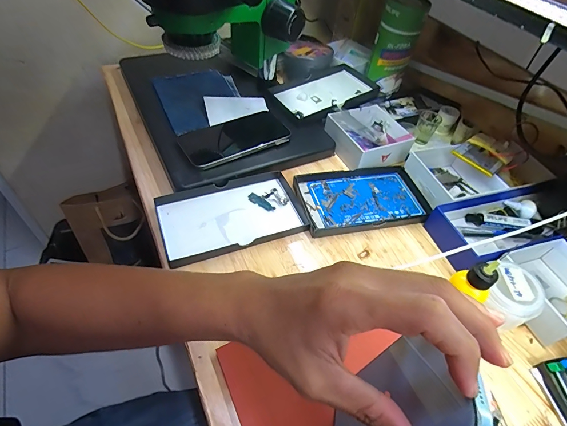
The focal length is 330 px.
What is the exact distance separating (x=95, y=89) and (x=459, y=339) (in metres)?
0.871

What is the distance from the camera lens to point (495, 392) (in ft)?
1.056

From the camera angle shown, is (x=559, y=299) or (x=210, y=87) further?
(x=210, y=87)

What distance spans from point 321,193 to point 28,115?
35.21 inches

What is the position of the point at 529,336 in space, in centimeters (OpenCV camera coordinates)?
(27.0, 13.6, 36.0)

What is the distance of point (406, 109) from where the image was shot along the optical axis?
0.629 m

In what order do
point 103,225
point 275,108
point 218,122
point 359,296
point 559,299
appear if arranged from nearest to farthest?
1. point 359,296
2. point 559,299
3. point 218,122
4. point 275,108
5. point 103,225

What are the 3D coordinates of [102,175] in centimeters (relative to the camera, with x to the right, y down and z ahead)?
(-53.9, -11.1, 97.5)

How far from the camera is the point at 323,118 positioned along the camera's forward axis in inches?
21.43

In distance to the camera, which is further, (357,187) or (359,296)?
(357,187)

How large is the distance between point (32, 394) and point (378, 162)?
3.610 ft

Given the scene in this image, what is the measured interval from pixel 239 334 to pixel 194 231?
0.222 m

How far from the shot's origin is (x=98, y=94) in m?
0.769

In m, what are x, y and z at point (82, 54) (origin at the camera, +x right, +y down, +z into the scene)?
(-0.457, -0.359, 0.746)

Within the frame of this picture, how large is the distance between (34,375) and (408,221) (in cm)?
107.1

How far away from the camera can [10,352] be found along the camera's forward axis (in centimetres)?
27.9

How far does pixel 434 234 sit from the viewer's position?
1.459 ft

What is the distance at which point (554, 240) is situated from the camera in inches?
16.17

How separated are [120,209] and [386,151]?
2.179 feet

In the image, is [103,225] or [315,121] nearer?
[315,121]

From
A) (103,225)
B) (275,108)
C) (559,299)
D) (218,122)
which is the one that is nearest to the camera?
(559,299)

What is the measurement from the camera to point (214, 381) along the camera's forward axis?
0.301m

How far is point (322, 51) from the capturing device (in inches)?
24.14
